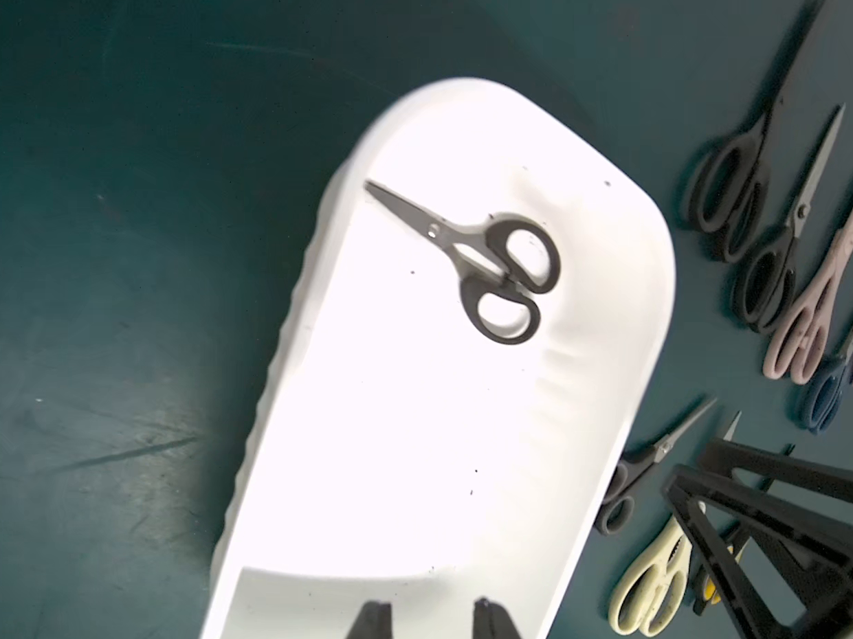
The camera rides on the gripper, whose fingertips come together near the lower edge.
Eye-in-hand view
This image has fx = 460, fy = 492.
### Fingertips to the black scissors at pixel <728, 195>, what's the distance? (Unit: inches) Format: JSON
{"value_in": 12.5}

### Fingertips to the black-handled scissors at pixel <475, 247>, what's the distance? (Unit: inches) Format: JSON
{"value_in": 6.4}

